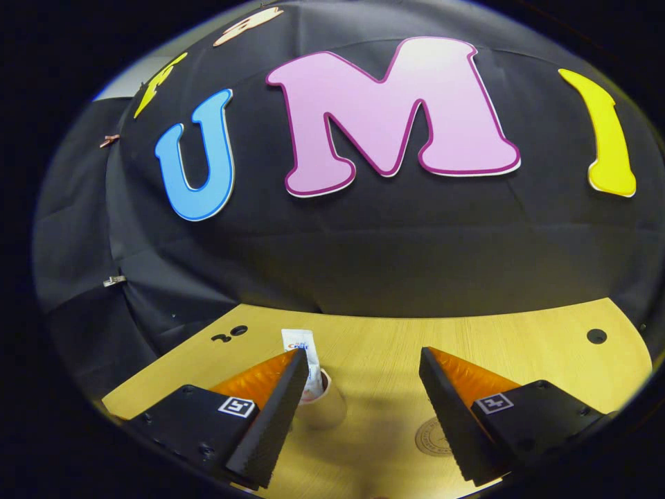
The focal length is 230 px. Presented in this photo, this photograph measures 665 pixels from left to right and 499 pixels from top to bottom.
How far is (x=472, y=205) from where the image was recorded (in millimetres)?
281

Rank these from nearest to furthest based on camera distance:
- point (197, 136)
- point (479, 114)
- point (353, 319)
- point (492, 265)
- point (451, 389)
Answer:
point (451, 389) < point (479, 114) < point (492, 265) < point (197, 136) < point (353, 319)

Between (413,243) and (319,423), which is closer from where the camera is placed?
(319,423)

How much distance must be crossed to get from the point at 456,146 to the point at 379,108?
12.5 cm

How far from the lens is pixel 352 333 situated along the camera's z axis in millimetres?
478

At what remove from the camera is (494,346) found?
0.299m

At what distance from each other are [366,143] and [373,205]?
0.358ft

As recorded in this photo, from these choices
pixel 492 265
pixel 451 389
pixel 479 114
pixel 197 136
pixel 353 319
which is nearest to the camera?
pixel 451 389

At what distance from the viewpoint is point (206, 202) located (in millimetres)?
441

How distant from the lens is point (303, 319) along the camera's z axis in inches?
22.70

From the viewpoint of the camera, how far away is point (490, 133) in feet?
0.704

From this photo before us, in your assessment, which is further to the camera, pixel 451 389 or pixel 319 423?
pixel 319 423

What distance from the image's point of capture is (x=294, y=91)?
0.893 ft

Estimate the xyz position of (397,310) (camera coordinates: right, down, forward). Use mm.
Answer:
(144, 154, 465)

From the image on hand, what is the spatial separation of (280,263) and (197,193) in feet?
0.899

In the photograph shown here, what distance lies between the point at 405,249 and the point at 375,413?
1.022 feet

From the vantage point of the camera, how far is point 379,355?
1.260 ft

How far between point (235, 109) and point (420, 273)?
50.4 cm

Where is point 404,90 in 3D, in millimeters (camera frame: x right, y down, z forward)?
(91, -258, 227)

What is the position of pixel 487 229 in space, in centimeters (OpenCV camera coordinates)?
(24.3, -3.9, 29.1)

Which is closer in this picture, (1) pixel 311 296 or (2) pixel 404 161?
(2) pixel 404 161

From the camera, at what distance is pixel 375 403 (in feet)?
0.874

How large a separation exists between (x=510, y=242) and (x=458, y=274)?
0.119 metres
